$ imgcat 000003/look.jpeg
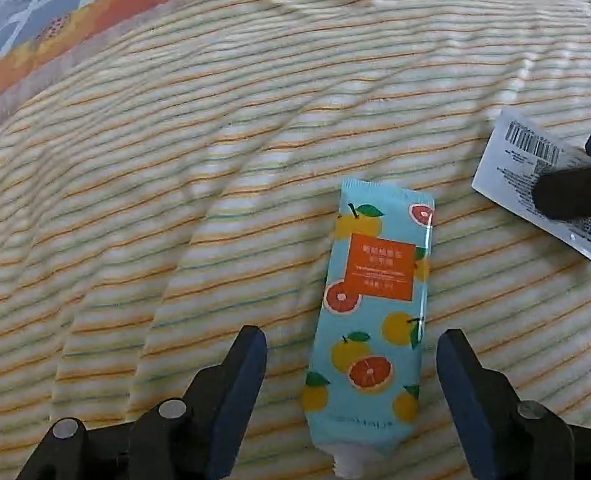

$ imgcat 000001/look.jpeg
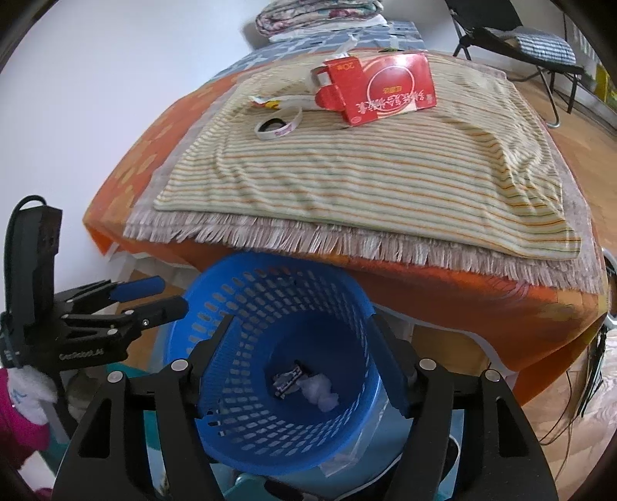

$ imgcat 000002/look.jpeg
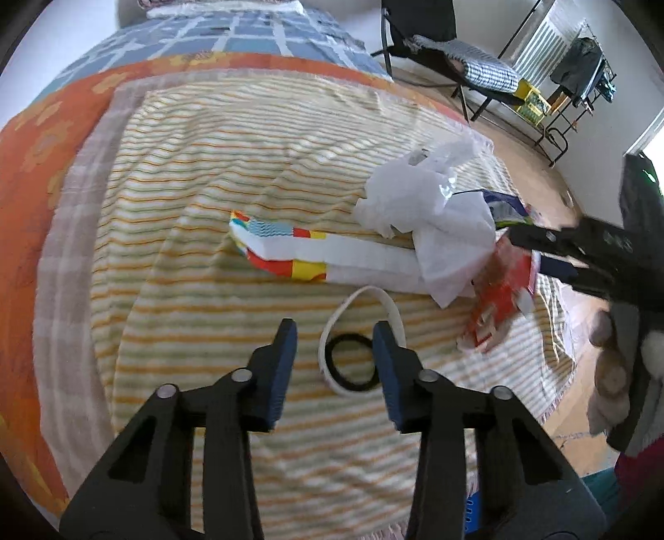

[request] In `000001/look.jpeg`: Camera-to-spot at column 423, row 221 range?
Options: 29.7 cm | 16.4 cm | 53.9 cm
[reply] 16.4 cm
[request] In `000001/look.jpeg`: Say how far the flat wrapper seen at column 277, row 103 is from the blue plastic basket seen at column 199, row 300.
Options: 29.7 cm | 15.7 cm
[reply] 29.7 cm
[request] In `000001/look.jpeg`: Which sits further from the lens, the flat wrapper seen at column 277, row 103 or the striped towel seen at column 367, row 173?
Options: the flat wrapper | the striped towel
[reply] the flat wrapper
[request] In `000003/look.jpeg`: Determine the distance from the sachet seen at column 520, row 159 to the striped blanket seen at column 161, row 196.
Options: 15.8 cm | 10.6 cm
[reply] 15.8 cm
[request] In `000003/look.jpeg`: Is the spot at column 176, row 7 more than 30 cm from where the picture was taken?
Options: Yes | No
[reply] No
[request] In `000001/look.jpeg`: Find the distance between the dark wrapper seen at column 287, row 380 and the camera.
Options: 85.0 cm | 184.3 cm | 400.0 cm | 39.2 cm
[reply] 39.2 cm
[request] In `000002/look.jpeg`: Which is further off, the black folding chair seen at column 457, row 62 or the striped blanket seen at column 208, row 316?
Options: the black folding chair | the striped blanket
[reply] the black folding chair
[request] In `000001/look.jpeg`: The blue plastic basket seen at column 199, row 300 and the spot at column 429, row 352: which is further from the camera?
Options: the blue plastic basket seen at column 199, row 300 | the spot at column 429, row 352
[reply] the spot at column 429, row 352
